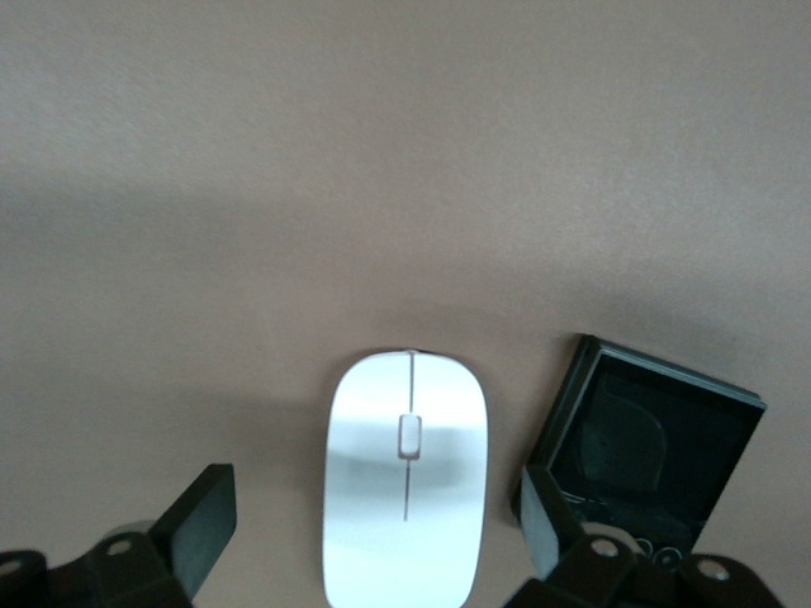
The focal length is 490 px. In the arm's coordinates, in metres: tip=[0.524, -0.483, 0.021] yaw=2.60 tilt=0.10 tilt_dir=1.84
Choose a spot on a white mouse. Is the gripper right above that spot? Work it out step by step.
White mouse: pixel (406, 475)
Where the gripper would land: (378, 493)
Error right in the picture ≈ 0.010 m
Error up in the picture ≈ 0.006 m
Picture right, in the arm's axes = (cos(yaw), sin(yaw)) = (cos(2.60), sin(2.60)) = (-0.857, 0.516)
Picture up, in the arm's axes = (-sin(yaw), cos(yaw)) = (-0.516, -0.857)
Move = error right × picture right + error up × picture up = 0.010 × (-0.857, 0.516) + 0.006 × (-0.516, -0.857) = (-0.012, 0.000) m
Target = tip + move = (0.524, -0.483) + (-0.012, 0.000) = (0.512, -0.483) m
Distance to move = √((-0.012)² + 0.000²) = 0.012 m
Lined up (within 0.02 m)? 0.012 < 0.02, so yes
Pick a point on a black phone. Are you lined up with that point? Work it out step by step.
Black phone: pixel (646, 443)
Where the gripper would land: (378, 493)
Error right in the picture ≈ 0.100 m
Error up in the picture ≈ 0.008 m
Picture right, in the arm's axes = (cos(yaw), sin(yaw)) = (cos(2.60), sin(2.60)) = (-0.857, 0.516)
Picture up, in the arm's axes = (-sin(yaw), cos(yaw)) = (-0.516, -0.857)
Move = error right × picture right + error up × picture up = 0.100 × (-0.857, 0.516) + 0.008 × (-0.516, -0.857) = (-0.090, 0.045) m
Target = tip + move = (0.524, -0.483) + (-0.090, 0.045) = (0.434, -0.438) m
Distance to move = √((-0.090)² + 0.045²) = 0.101 m
Lined up (within 0.02 m)? 0.101 ≥ 0.02, so no
